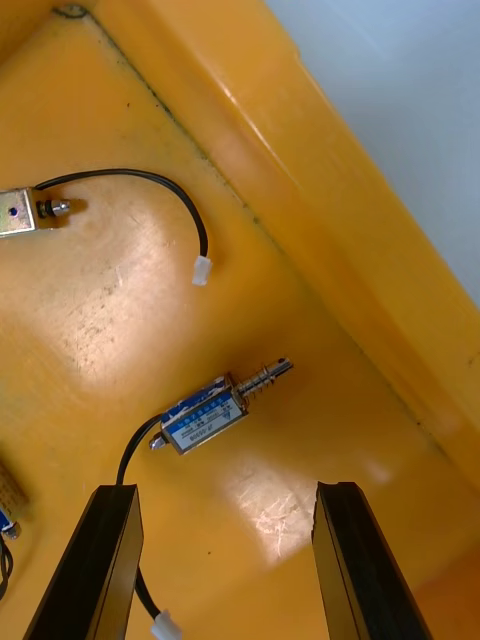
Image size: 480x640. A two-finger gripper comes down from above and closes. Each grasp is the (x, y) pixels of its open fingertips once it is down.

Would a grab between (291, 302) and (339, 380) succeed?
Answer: No

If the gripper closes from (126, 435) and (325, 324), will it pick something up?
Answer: No

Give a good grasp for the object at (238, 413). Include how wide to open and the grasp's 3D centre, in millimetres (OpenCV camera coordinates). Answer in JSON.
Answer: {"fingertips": [[204, 351], [253, 428]], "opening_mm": 37, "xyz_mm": [0, 31, 152]}

